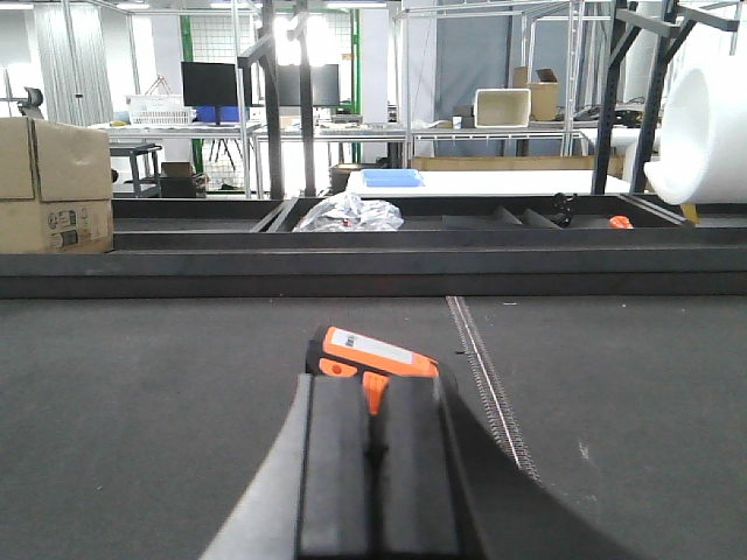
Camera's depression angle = 19 deg
